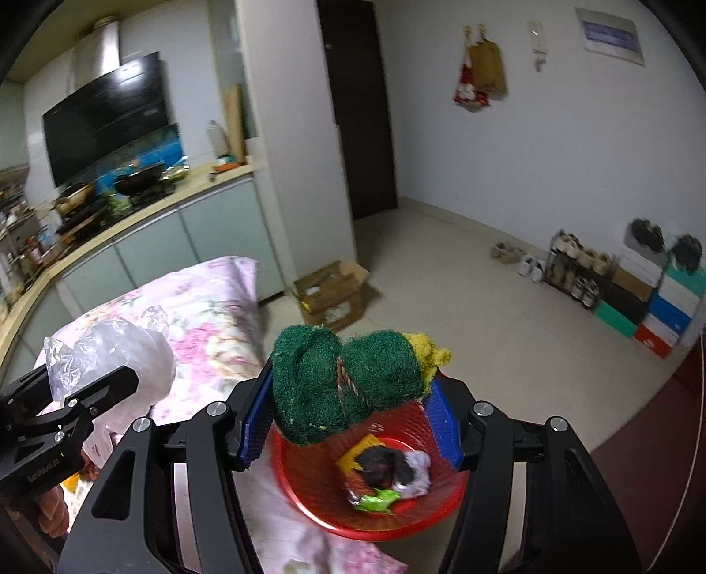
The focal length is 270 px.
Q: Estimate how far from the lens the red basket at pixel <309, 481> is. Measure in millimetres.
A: 245 millimetres
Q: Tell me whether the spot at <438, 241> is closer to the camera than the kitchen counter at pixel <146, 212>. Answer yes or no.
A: no
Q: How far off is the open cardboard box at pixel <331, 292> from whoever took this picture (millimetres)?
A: 1160 millimetres
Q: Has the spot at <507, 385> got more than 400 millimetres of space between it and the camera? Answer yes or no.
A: yes
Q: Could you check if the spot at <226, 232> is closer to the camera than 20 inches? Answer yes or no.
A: no
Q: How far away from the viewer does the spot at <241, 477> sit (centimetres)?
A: 18.9 centimetres
